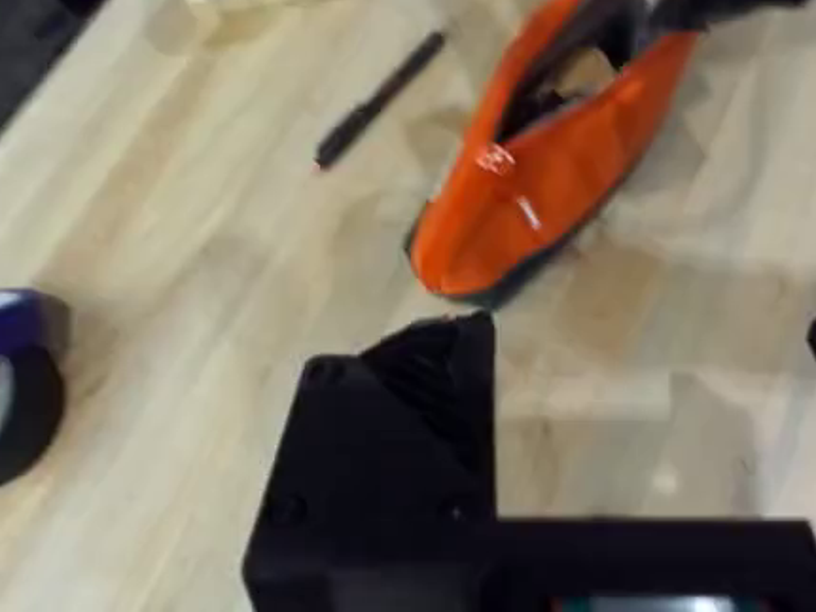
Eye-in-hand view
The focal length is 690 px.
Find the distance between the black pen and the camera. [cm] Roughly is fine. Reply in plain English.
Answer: Relative to the camera, the black pen sits at a depth of 47 cm.
